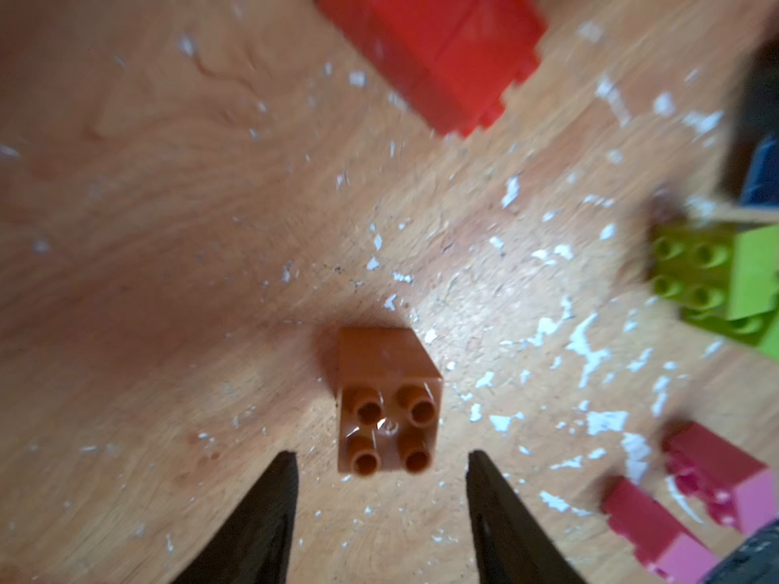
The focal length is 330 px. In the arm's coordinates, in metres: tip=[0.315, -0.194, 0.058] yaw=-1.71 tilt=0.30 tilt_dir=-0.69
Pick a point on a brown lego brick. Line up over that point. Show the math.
Brown lego brick: at (389, 396)
Where the gripper would land: (377, 456)
Offset right in the image ~ 0.004 m
Offset up in the image ~ 0.017 m
Image right, in the arm's axes = (cos(yaw), sin(yaw)) = (cos(-1.71), sin(-1.71)) = (-0.139, -0.990)
Image up, in the arm's axes = (-sin(yaw), cos(yaw)) = (0.990, -0.139)
Move = offset right * image right + offset up * image up = 0.004 * (-0.139, -0.990) + 0.017 * (0.990, -0.139) = (0.016, -0.006) m
New position = tip + move = (0.315, -0.194) + (0.016, -0.006) = (0.331, -0.200) m
Distance to move = sqrt(0.016**2 + (-0.006)**2) = 0.017 m
Lined up before moving (within 0.02 m)? 0.017 < 0.02, so yes
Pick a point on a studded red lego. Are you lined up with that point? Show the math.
Studded red lego: at (720, 475)
Where the gripper would land: (377, 456)
Offset right in the image ~ 0.164 m
Offset up in the image ~ -0.047 m
Image right, in the arm's axes = (cos(yaw), sin(yaw)) = (cos(-1.71), sin(-1.71)) = (-0.139, -0.990)
Image up, in the arm's axes = (-sin(yaw), cos(yaw)) = (0.990, -0.139)
Move = offset right * image right + offset up * image up = 0.164 * (-0.139, -0.990) + (-0.047) * (0.990, -0.139) = (-0.069, -0.156) m
New position = tip + move = (0.315, -0.194) + (-0.069, -0.156) = (0.246, -0.350) m
Distance to move = sqrt((-0.069)**2 + (-0.156)**2) = 0.171 m
Lined up (within 0.02 m)? 0.171 >= 0.02, so no
